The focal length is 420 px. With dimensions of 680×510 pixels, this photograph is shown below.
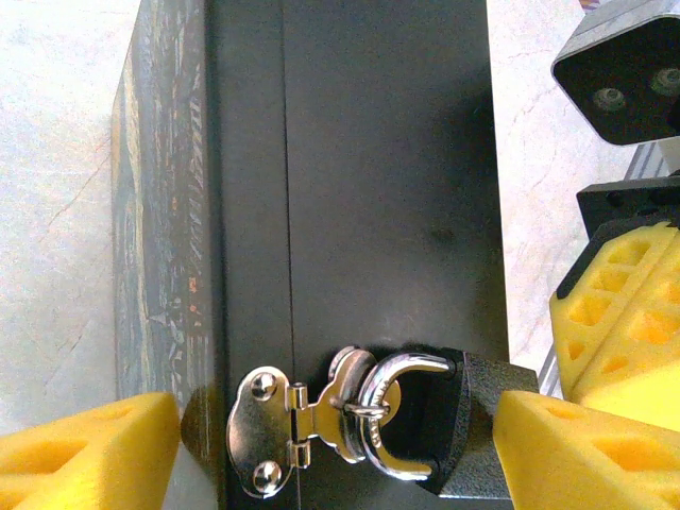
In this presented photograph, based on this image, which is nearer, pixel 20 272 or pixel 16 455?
pixel 16 455

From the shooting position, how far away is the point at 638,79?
126mm

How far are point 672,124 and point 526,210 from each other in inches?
11.40

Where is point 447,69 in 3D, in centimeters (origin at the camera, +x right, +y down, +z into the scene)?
(3.1, -5.1, 11.3)

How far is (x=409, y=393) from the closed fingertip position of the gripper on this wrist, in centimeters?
1.9

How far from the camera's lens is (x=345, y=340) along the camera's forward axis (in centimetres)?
9.0

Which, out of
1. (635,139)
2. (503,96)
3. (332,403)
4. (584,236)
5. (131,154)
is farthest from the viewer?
(584,236)

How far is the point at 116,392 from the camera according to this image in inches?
8.46

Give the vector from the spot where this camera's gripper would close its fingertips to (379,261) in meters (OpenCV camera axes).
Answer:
(0.010, -0.034, 0.003)

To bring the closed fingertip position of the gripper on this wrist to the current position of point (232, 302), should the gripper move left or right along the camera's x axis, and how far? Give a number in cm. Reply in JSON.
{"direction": "left", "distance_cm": 2.0}

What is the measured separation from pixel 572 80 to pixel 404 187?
8.4 cm

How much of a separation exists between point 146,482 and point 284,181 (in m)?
0.064

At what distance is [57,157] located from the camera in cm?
21.2

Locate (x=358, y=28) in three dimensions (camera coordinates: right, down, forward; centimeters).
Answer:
(0.6, -5.4, 9.7)

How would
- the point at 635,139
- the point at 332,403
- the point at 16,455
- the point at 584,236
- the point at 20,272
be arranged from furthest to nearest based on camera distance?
1. the point at 584,236
2. the point at 20,272
3. the point at 635,139
4. the point at 332,403
5. the point at 16,455

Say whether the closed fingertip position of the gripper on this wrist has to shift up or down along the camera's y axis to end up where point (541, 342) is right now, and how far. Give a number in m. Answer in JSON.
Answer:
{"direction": "down", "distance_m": 0.050}

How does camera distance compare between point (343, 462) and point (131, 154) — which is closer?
point (343, 462)

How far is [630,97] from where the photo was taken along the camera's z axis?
0.132m

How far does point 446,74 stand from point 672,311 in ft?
0.289

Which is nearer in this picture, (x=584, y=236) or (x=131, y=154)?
(x=131, y=154)

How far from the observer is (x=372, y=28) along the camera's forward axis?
100mm

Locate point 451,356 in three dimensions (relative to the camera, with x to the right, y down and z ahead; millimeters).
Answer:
(29, 25, 103)

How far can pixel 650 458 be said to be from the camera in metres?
0.068

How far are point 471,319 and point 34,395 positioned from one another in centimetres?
21.0

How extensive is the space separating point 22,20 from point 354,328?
0.789 feet

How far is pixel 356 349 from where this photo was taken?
91 mm

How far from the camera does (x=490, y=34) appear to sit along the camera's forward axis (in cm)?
40.0
